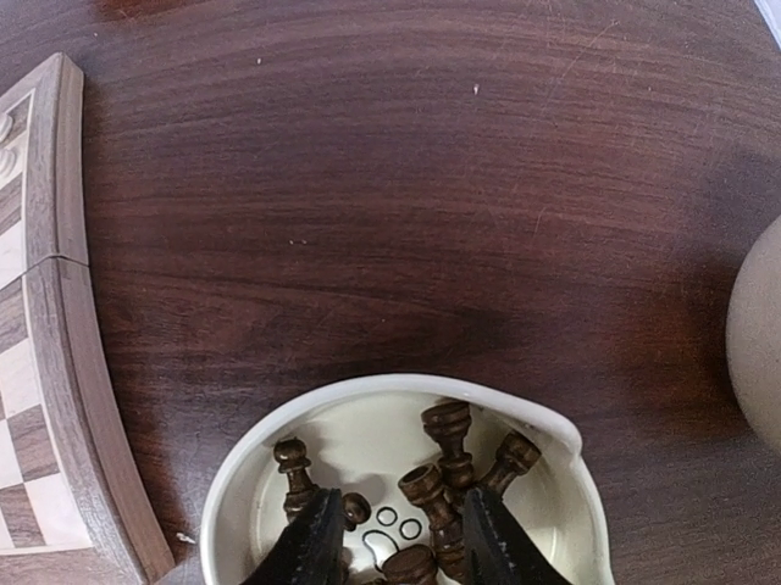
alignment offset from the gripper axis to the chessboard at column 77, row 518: 131 mm to the left / 44 mm down.
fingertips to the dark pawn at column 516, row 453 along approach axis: 28 mm.
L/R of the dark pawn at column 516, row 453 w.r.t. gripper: Right.
